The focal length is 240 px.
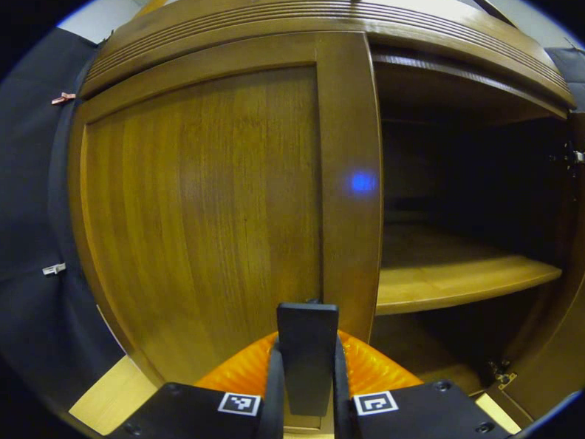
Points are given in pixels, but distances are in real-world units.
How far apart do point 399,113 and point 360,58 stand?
344 mm

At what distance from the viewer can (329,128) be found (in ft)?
0.402

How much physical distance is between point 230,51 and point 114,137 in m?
0.122

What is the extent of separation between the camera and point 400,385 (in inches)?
2.49

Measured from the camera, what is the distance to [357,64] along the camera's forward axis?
11.0cm

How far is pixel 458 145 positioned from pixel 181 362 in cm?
60.5

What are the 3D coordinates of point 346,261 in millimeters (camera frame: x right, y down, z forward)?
(31, 28, 133)

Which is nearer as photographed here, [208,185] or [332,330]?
[332,330]

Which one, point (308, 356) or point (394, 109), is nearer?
point (308, 356)

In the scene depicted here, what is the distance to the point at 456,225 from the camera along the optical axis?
0.408 meters

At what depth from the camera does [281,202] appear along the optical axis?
0.448 feet

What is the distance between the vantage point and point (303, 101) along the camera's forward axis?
0.410 feet

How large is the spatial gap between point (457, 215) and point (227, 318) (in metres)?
0.472

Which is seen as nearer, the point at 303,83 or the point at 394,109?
the point at 303,83

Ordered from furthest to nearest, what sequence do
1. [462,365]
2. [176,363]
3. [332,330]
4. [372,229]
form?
[462,365] > [176,363] > [372,229] > [332,330]

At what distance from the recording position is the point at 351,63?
111 mm

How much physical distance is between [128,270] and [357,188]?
19.1cm

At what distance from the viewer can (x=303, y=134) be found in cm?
12.8

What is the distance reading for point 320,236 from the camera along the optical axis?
136mm

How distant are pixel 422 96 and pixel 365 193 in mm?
221

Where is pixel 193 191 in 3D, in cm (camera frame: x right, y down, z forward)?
(-6.4, -2.1, 14.2)

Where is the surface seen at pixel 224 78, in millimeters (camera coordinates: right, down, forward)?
(-47, -107, 128)

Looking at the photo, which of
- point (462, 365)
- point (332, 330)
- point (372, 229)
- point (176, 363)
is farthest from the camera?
point (462, 365)
